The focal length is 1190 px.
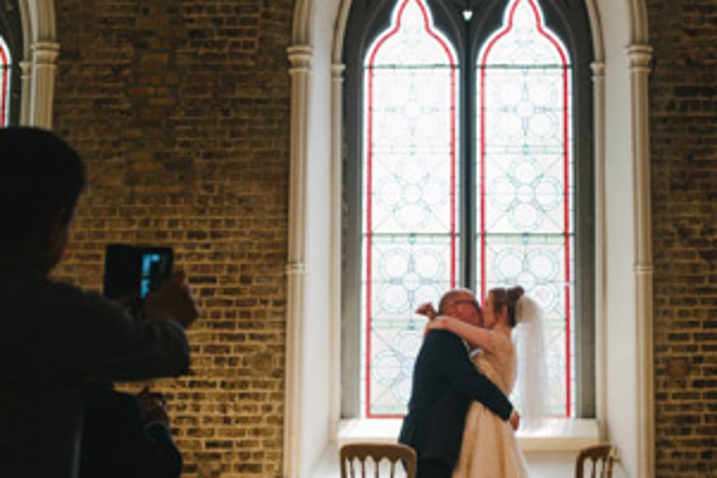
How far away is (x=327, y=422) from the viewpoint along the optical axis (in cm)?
819

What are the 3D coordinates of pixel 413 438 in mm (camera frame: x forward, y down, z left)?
(5957, 996, -276)

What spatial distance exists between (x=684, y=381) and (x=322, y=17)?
136 inches

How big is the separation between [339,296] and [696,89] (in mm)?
2828

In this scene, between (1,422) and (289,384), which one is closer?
(1,422)

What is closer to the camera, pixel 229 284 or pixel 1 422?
pixel 1 422

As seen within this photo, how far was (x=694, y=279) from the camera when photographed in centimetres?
747

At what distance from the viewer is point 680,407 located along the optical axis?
7.40 m

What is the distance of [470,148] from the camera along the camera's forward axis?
8402 millimetres

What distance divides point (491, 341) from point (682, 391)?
6.24 ft

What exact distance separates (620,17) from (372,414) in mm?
3225

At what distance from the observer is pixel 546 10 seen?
8535 mm

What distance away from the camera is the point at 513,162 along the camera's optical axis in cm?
841

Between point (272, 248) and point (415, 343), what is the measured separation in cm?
126

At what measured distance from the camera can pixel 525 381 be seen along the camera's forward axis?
24.8 feet

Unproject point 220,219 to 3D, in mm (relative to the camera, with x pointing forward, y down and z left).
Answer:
(7839, -125, 888)

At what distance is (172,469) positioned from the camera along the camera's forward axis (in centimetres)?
300

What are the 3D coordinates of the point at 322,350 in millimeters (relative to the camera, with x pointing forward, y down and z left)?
(8173, 760, 236)

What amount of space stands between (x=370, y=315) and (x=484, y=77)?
1.89m

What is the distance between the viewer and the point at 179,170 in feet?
25.8

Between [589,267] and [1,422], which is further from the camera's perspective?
[589,267]
